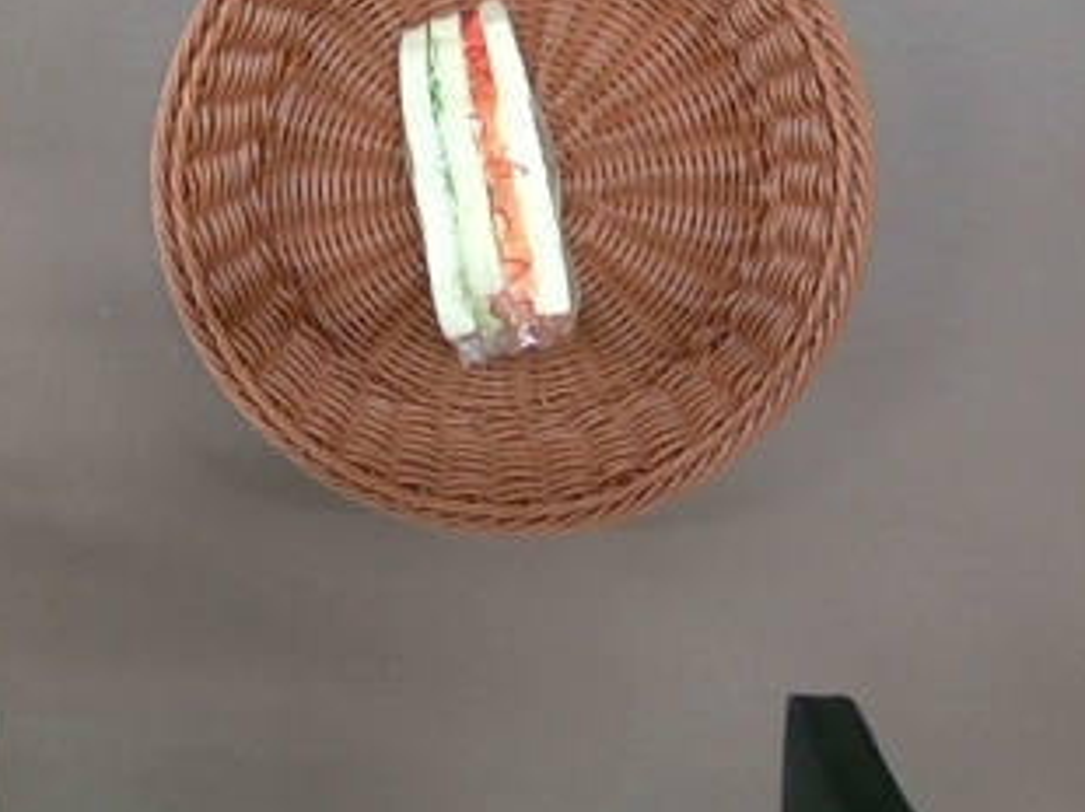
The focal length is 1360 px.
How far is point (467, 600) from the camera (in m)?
0.65
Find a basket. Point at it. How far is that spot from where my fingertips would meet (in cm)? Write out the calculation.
Where the fingertips would meet: at (395, 715), depth ≈ 16.3 cm
Basket: at (701, 96), depth ≈ 58.7 cm
Forward = object depth - fingertip depth = 58.7 - 16.3 = 42.4 cm
Right of the fingertips ≈ 10.1 cm
Down from the fingertips ≈ -13.2 cm
Distance = sqrt(forward^2 + right^2 + down^2) = sqrt(42.4^2 + 10.1^2 + (-13.2)^2) = 45.5 cm
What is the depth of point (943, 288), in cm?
61.8
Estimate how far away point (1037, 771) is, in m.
0.66
